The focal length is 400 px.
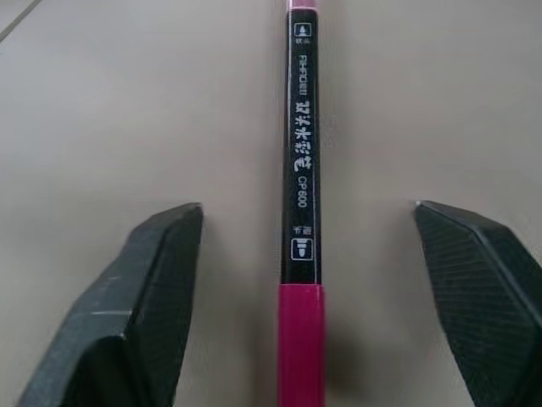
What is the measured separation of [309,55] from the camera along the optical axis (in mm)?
117

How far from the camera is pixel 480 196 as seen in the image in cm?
10.5

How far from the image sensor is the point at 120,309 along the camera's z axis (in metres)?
0.061

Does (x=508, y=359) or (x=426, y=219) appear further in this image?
(x=426, y=219)

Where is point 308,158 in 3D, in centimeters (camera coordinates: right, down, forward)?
(1.0, -1.2, 10.3)

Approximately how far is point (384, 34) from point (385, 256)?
74 millimetres

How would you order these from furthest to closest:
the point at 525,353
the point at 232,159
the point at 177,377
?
the point at 232,159 > the point at 177,377 > the point at 525,353

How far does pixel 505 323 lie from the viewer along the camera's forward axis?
6.4 centimetres

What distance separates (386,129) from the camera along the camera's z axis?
11.5 cm

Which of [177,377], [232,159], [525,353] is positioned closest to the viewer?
[525,353]

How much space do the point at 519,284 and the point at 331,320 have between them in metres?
0.043

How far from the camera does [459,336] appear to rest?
0.078 meters

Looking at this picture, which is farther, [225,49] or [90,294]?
[225,49]

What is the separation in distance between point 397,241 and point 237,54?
0.246 ft

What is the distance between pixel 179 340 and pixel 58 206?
5.0 centimetres

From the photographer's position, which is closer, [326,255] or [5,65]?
[326,255]

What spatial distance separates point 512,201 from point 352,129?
0.047 meters

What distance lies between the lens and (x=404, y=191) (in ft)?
0.350

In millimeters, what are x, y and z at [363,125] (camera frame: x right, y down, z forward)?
(27, -23, 115)

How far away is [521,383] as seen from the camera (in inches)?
2.42

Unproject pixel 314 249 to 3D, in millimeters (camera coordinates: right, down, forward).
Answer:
(10, 11, 94)

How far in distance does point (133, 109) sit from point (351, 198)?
0.068 meters

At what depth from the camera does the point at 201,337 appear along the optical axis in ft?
0.299
